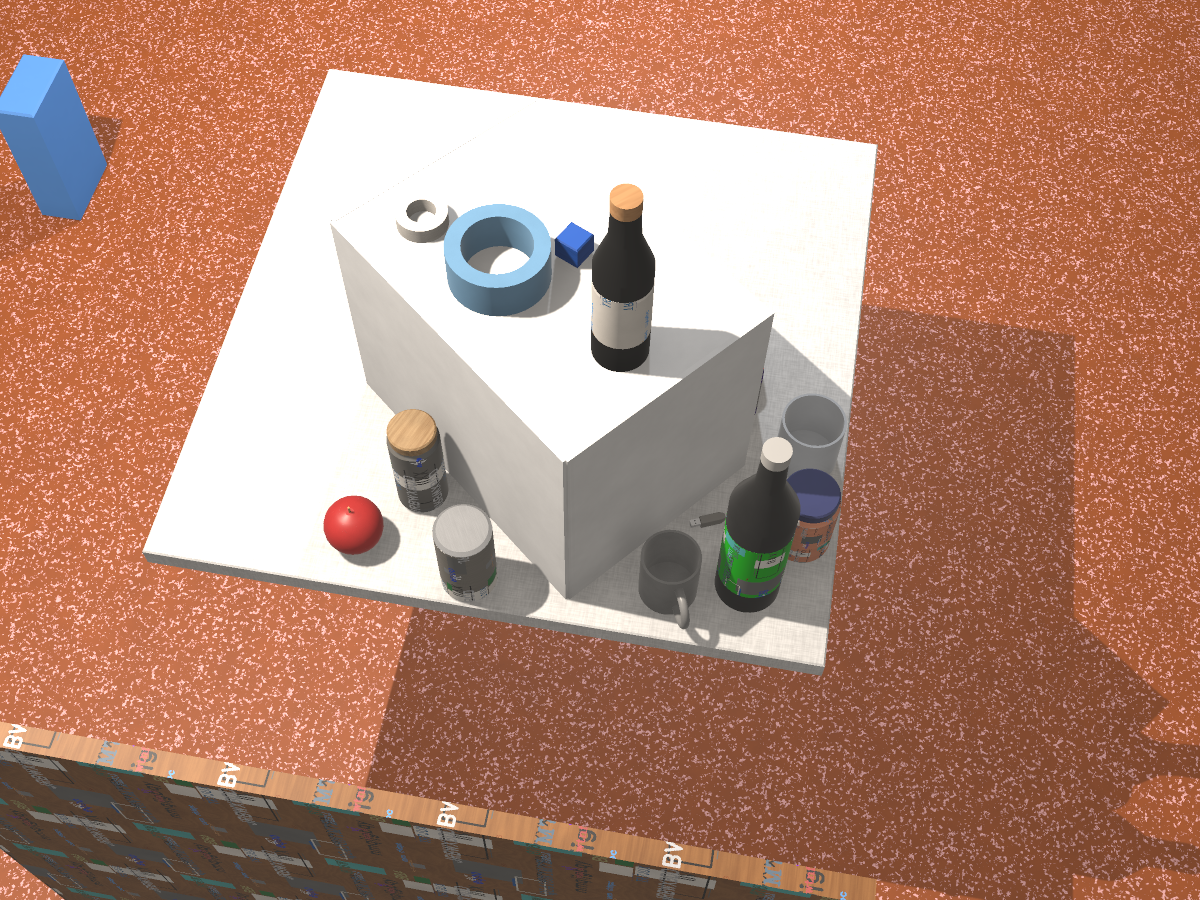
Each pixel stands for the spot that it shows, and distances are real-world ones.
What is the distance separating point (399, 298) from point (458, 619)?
1.00 metres

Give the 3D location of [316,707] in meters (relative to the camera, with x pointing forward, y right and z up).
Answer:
(2.302, -0.461, -0.418)

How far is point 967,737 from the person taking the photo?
228.8 centimetres

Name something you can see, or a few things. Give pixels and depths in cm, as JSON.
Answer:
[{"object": "plug", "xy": [708, 520], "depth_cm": 168.6}, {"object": "can", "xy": [465, 552], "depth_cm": 153.8}]

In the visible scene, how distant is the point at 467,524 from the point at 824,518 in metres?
0.40

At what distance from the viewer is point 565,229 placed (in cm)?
149.0

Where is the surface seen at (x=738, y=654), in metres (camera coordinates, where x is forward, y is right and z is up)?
(1.619, 0.158, -0.234)

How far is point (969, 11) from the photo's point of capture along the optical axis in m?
3.17

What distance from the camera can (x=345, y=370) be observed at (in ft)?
5.93

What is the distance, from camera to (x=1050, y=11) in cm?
316.8

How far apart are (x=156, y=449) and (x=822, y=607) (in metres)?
1.41

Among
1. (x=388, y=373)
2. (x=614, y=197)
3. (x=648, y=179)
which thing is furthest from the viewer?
(x=648, y=179)

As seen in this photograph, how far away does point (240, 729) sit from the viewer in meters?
2.28

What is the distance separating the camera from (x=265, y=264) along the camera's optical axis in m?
1.89

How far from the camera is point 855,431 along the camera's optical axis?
8.491 feet

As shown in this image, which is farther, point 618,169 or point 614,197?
point 618,169

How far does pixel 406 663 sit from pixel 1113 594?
47.48 inches
